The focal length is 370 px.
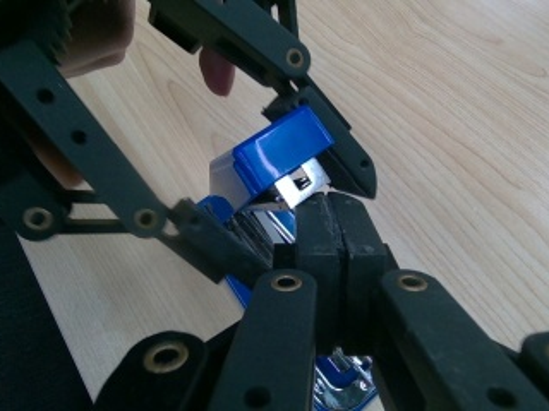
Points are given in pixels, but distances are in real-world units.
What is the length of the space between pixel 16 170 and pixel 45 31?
3.2cm

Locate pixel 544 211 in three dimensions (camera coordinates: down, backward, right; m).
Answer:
(0.004, -0.211, 0.161)

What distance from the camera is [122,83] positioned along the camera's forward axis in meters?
0.270

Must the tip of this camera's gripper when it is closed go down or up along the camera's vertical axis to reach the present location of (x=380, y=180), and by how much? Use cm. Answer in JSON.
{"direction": "up", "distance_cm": 2.2}

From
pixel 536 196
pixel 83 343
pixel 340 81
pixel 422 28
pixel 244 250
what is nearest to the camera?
pixel 244 250

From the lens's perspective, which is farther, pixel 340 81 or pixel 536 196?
pixel 340 81

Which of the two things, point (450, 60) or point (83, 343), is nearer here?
point (83, 343)

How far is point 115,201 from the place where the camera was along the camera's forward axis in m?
0.092

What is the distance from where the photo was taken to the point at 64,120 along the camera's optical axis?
0.086 metres

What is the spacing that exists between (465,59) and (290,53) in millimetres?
223

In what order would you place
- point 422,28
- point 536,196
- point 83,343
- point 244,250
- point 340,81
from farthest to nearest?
1. point 422,28
2. point 340,81
3. point 536,196
4. point 83,343
5. point 244,250

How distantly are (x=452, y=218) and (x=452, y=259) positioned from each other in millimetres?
26

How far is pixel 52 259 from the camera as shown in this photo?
0.212m

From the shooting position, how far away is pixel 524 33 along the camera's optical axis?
0.912 ft

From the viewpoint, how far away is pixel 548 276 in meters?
0.194

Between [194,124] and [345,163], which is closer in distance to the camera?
[345,163]

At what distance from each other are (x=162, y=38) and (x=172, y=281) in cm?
19.2

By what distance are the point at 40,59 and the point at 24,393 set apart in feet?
0.725

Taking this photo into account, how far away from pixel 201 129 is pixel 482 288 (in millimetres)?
194

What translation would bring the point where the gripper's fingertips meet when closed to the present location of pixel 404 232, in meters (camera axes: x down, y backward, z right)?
(0.009, -0.098, 0.059)

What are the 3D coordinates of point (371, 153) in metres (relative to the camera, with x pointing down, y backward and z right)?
(-0.033, -0.235, 0.062)

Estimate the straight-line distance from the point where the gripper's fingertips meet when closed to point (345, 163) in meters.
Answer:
0.021

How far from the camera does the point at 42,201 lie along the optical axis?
9.1 cm

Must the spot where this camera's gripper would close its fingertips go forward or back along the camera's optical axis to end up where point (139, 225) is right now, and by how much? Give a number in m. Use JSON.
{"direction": "back", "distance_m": 0.017}

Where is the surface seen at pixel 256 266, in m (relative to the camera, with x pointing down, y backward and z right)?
(0.017, -0.107, -0.005)

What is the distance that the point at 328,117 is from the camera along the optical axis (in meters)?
0.113

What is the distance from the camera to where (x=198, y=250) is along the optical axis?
0.103 m
